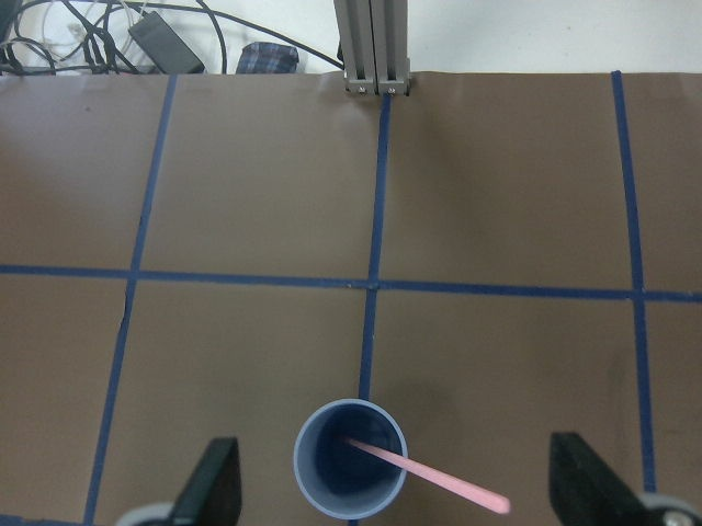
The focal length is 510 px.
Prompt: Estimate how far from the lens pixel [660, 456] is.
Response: ~421 mm

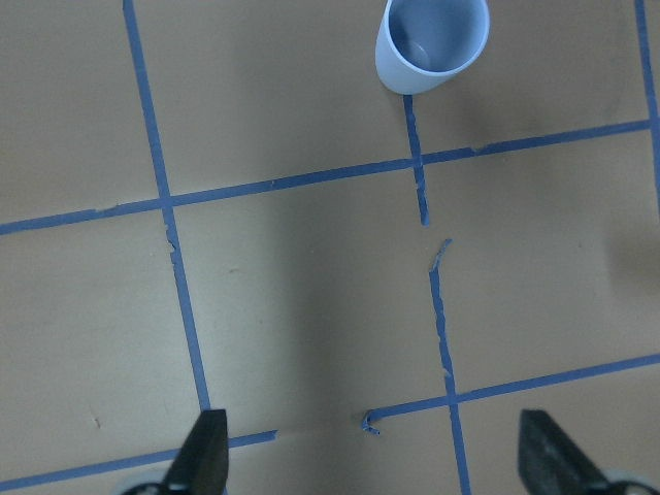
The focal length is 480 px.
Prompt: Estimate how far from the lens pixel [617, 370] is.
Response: ~487 mm

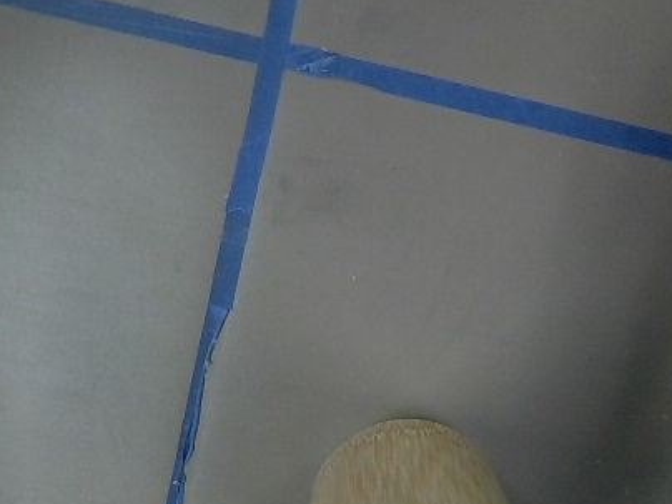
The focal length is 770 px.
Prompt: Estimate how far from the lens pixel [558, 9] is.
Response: ~291 mm

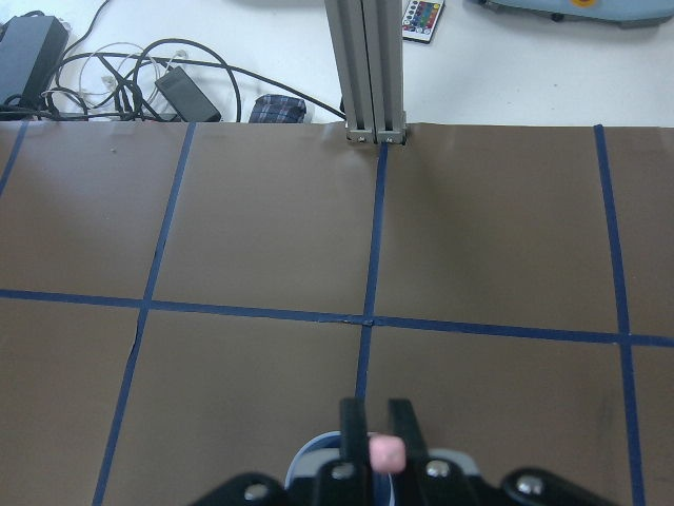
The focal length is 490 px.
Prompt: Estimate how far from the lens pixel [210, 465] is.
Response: ~461 mm

